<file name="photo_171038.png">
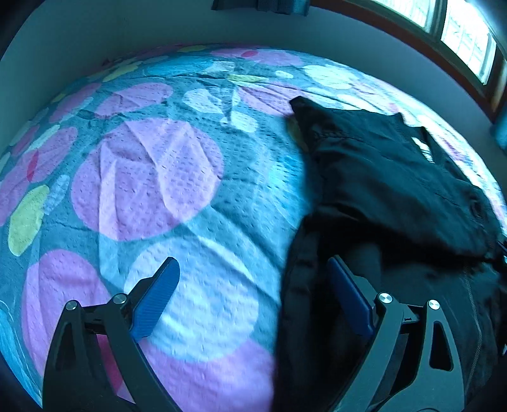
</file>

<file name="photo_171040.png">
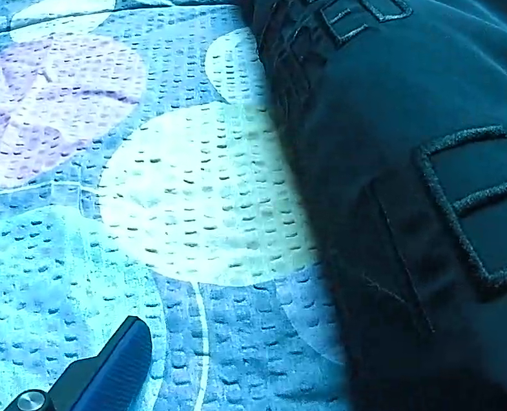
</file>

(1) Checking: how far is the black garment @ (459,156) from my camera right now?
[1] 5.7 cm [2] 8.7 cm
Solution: [2]
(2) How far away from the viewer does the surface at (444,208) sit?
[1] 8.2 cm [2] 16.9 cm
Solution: [1]
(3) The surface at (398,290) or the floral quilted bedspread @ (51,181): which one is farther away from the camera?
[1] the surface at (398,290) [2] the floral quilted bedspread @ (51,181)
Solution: [2]
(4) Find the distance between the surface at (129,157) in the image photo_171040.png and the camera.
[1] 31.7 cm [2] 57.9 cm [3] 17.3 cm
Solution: [3]
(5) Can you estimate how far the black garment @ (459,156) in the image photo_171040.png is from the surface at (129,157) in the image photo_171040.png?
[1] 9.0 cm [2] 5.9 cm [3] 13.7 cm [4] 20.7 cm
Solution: [3]
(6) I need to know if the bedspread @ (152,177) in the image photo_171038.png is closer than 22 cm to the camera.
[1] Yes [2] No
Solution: [1]
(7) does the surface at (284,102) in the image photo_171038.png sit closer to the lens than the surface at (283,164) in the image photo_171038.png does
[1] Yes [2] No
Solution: [2]
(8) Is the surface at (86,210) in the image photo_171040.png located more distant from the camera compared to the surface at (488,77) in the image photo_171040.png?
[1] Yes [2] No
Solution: [1]
